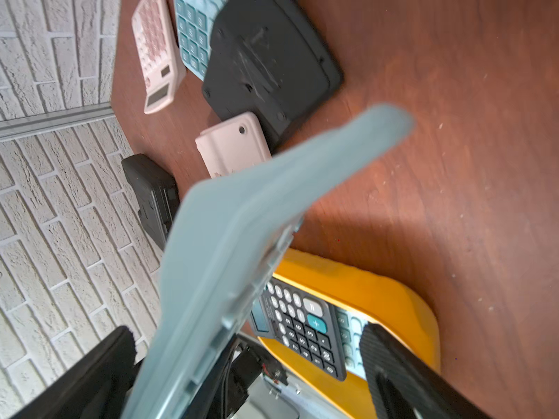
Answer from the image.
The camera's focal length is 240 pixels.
Q: How far is the spot at pixel (69, 358) to the spot at pixel (465, 186)?
[A] 89.9 cm
[B] 26.2 cm
[C] 48.6 cm
A: [A]
Q: What's the camera depth reading for the spot at pixel (31, 18)?
[A] 35.9 cm
[B] 24.3 cm
A: [A]
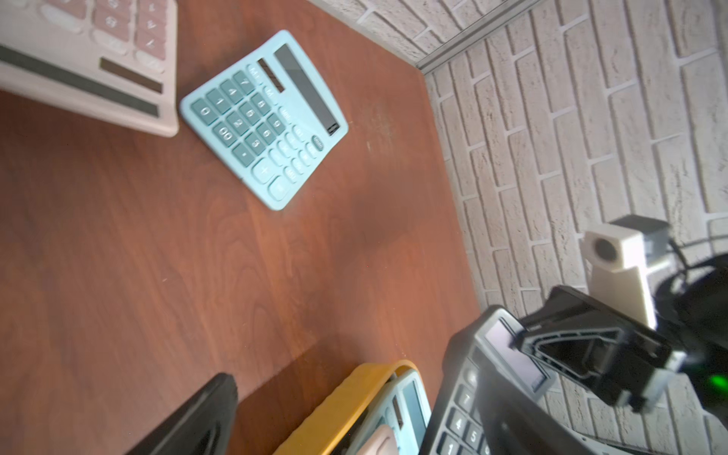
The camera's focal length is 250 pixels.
Q: How far is the spot at pixel (378, 63) to the spot at pixel (458, 440)?
[A] 32.5 cm
[B] 55.4 cm
A: [B]
Q: What's the camera depth reading for the spot at pixel (587, 205)?
[A] 56.0 cm
[B] 119.5 cm
[C] 26.2 cm
[D] 255.2 cm
A: [A]
